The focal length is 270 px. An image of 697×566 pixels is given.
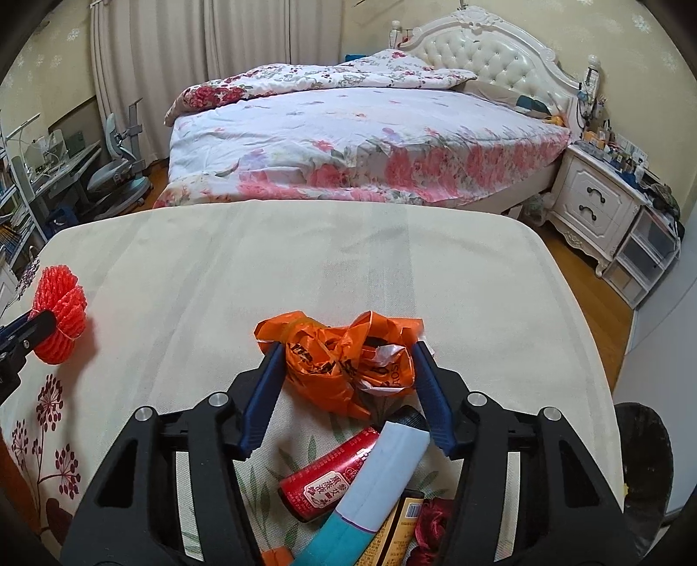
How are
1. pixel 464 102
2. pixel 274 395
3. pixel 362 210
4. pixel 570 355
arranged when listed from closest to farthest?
pixel 274 395, pixel 570 355, pixel 362 210, pixel 464 102

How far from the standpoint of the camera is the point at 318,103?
0.66 metres

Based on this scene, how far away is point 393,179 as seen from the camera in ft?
1.60

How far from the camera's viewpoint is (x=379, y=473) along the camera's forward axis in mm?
78

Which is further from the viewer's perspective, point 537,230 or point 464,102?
point 537,230

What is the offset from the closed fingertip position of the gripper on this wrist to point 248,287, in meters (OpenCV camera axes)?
(-0.071, -0.032, 0.047)

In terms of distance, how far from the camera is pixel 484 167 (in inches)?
24.72

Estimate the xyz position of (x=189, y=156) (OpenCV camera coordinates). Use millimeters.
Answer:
(-329, -256, 438)

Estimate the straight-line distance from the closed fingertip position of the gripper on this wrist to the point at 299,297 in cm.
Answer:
6.0

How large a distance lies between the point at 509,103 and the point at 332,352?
5.379 feet

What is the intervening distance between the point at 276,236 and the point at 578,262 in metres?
1.59

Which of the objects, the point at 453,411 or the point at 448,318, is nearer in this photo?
the point at 453,411

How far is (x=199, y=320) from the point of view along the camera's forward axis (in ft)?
0.52

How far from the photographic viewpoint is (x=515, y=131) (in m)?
0.70

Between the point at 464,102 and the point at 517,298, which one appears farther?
the point at 464,102

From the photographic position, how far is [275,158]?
1.188ft

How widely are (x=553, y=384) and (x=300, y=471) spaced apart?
0.496 feet

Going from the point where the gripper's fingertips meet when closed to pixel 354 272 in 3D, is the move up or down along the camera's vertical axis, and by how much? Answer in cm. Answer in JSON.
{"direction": "up", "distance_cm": 4.2}

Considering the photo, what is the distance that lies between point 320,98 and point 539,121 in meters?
1.12

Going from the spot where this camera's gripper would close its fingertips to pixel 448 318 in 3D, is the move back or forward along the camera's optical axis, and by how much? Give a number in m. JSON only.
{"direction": "forward", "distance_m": 0.031}

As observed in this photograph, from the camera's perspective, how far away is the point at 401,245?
205 mm

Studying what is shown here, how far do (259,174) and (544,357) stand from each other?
15.18 inches

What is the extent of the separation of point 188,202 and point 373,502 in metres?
0.33

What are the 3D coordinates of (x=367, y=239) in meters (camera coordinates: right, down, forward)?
(0.014, -0.032, 0.209)

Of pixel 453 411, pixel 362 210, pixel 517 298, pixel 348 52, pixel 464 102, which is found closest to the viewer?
pixel 453 411

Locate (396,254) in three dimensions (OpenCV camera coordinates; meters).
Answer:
(0.035, -0.020, 0.198)

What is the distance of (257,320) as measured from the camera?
159mm
